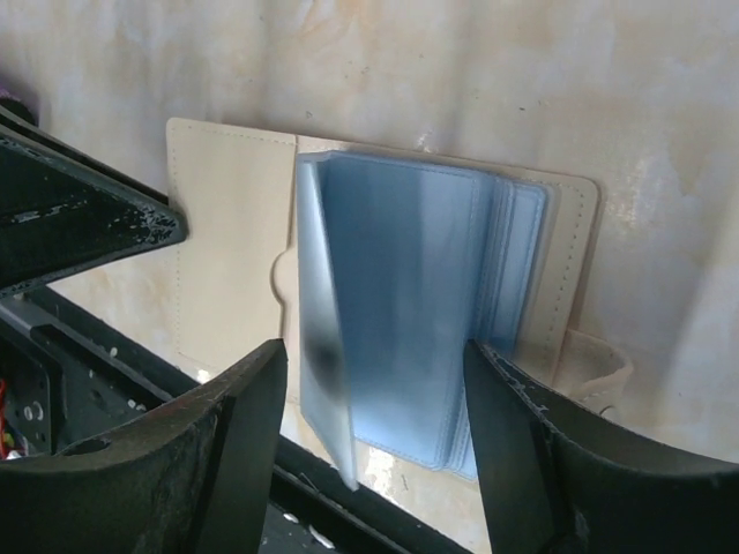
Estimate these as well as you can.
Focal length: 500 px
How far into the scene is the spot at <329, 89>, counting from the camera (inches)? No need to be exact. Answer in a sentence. By my estimate, the spot at <329, 89> is 7 in from the camera.
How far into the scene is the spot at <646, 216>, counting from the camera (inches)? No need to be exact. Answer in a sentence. The spot at <646, 216> is at a depth of 5 in.
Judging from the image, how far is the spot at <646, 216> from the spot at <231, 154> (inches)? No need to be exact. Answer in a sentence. Between the spot at <646, 216> and the spot at <231, 154>, the distance is 6 in.
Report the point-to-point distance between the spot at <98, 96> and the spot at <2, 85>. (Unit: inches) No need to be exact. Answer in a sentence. The distance of the spot at <98, 96> from the spot at <2, 85> is about 5 in.
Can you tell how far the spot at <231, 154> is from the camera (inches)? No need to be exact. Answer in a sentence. The spot at <231, 154> sits 7 in from the camera.
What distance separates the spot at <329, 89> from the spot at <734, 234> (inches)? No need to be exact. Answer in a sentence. The distance of the spot at <329, 89> from the spot at <734, 234> is about 5 in.
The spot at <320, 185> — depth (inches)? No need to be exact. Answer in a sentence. The spot at <320, 185> appears at a camera distance of 6 in.
